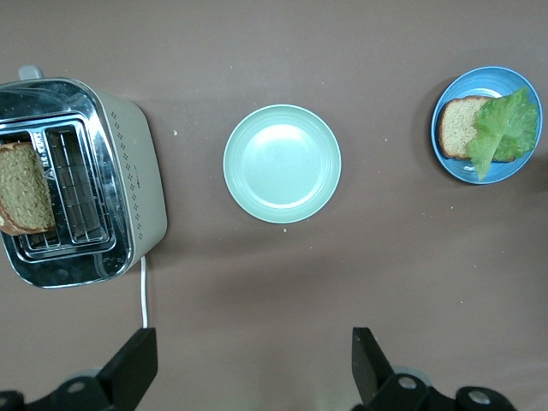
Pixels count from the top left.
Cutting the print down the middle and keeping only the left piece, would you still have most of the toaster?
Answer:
yes
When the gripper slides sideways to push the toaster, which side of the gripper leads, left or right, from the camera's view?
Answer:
left
